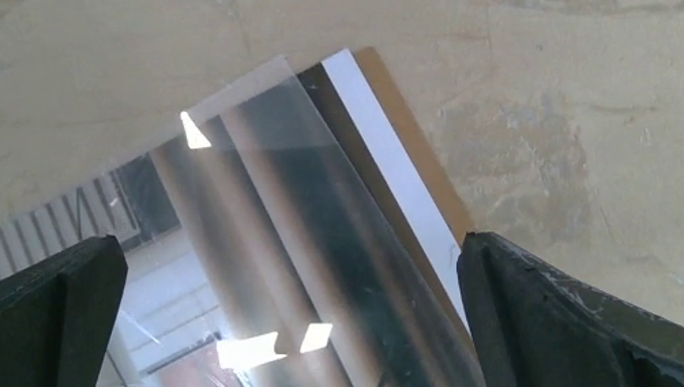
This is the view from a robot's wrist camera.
From where the picture was taken, the spot at x=164, y=305 is about 30.9cm away.
The spot at x=425, y=274 is at a depth of 30.4cm.
The 3D distance between the spot at x=164, y=305 and the spot at x=111, y=356 comes to 3.8cm.
Measured in 3D, the distance from the spot at x=630, y=338 to the spot at x=557, y=168 is 24.3cm.
Relative to the camera, the spot at x=557, y=168 sits at a depth of 31.2cm.
A straight line from the spot at x=425, y=274 to the spot at x=0, y=120 would be 25.9cm long.
